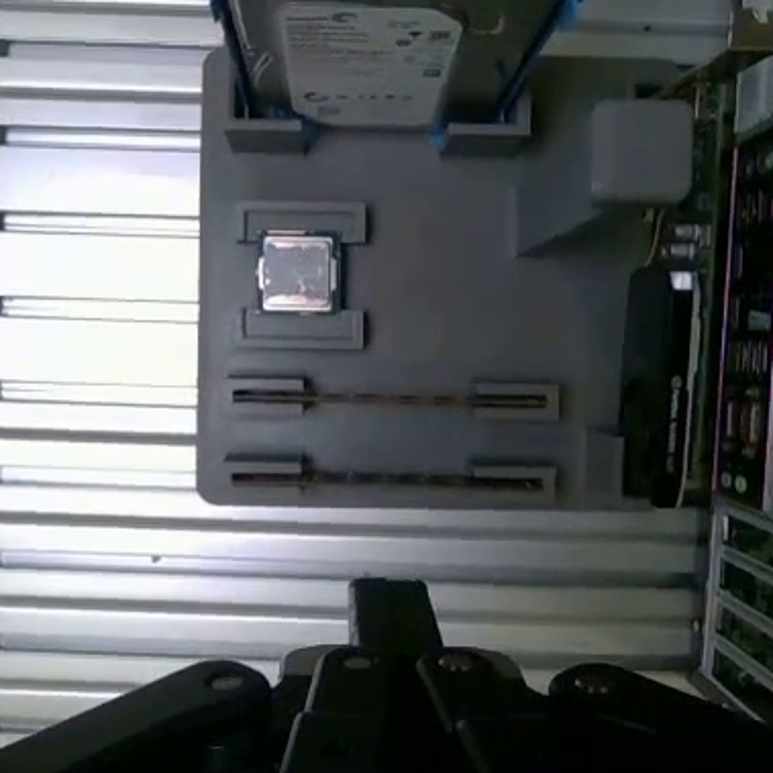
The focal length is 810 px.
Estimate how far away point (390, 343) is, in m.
0.364
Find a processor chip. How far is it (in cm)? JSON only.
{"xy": [294, 274], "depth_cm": 35.2}
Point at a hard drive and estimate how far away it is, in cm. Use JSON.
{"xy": [382, 41], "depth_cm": 26.5}
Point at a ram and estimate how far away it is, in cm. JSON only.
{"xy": [392, 480], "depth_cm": 36.3}
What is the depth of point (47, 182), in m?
0.369
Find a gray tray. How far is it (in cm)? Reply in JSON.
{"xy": [576, 441], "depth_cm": 36.6}
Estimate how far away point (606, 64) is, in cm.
36.4
